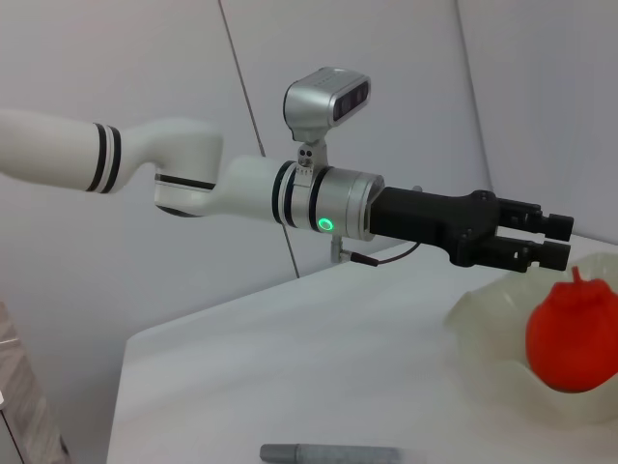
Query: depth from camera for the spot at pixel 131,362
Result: 73.5 centimetres
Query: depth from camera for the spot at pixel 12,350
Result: 316.2 centimetres
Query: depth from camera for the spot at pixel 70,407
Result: 84.5 centimetres
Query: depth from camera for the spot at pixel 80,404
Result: 84.8 centimetres
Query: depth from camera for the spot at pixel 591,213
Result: 71.6 centimetres
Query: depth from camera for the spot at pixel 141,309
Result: 84.4 centimetres
